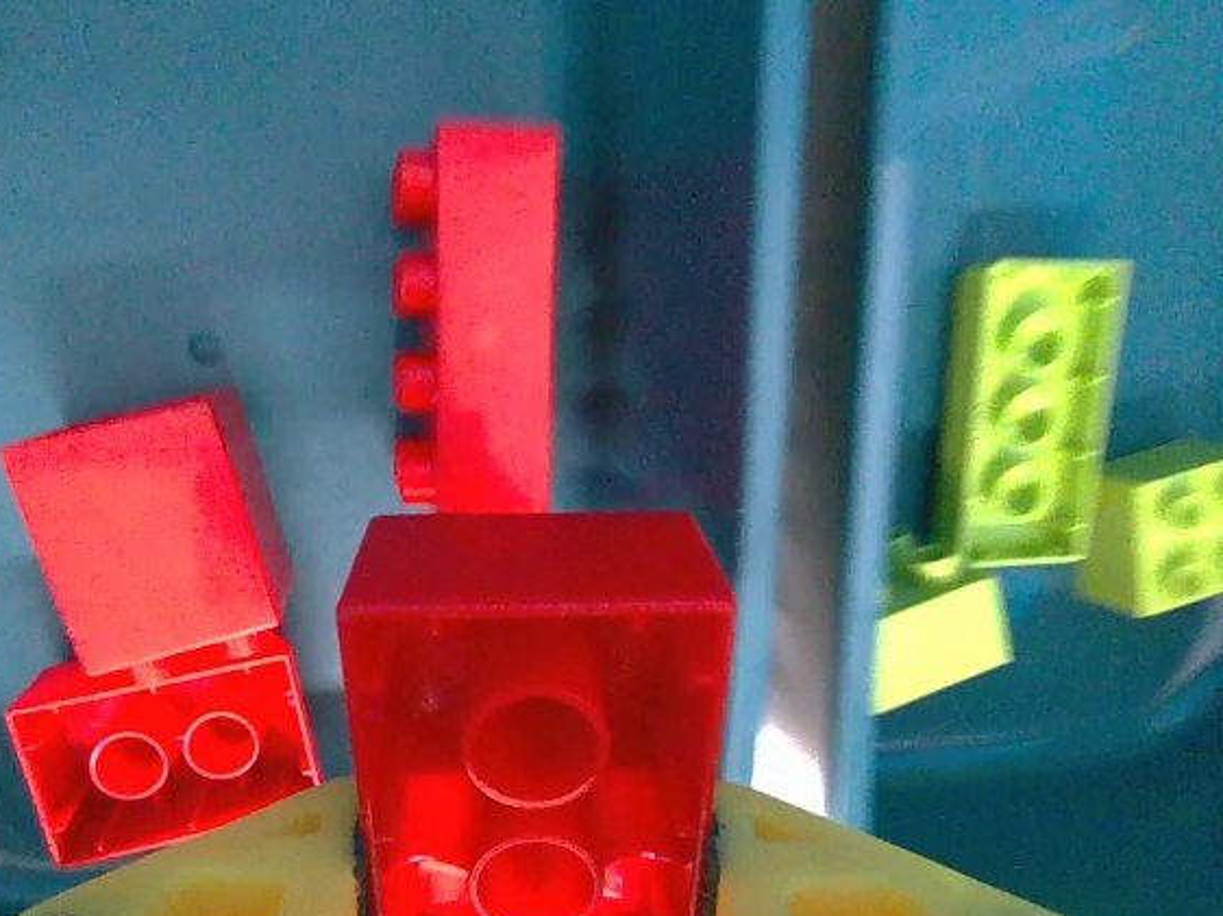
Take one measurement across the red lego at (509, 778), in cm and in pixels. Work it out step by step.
Actual size: about 3.1 cm
Edges: (357, 778), (714, 778)
Size in pixels = 714 - 357 = 357 px
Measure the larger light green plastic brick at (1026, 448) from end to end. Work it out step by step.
Actual size: about 6.4 cm
Edges: (1015, 563), (1045, 262)
Size in pixels = sqrt((1045 - 1015)^2 + (563 - 262)^2) = 302 px
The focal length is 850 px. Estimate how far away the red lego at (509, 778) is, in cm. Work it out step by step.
Depth = focal length * actual size / size in pixels = 850 * 3.1 / 357 = 7.4 cm
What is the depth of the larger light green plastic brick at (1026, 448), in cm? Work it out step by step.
Depth = focal length * actual size / size in pixels = 850 * 6.4 / 302 = 18.0 cm
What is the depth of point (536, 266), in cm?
13.1
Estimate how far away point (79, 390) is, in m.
0.15
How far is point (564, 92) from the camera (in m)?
0.15
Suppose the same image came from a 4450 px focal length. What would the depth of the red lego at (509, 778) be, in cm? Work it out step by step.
Depth = focal length * actual size / size in pixels = 4450 * 3.1 / 357 = 38.6 cm
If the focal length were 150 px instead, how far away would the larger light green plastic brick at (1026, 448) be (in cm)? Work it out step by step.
Depth = focal length * actual size / size in pixels = 150 * 6.4 / 302 = 3.2 cm
